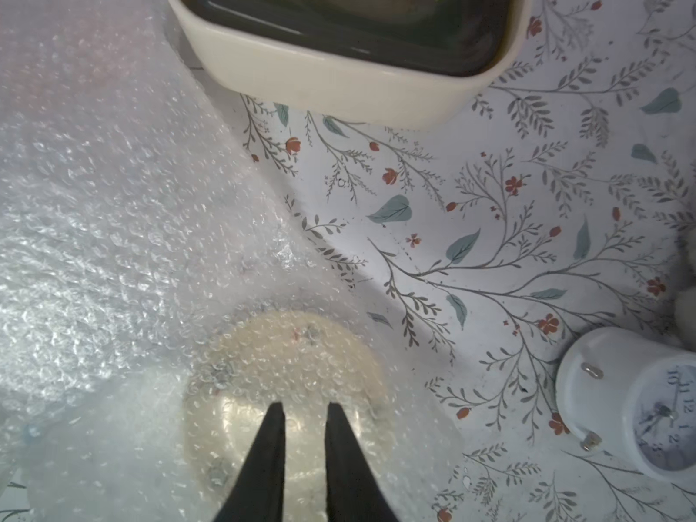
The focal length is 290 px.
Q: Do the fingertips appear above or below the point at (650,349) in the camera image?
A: Below.
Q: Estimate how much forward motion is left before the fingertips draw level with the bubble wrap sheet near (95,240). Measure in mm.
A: About 109 mm.
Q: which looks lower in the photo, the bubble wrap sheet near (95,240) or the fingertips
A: The fingertips.
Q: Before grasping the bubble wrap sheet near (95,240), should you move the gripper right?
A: Nope.
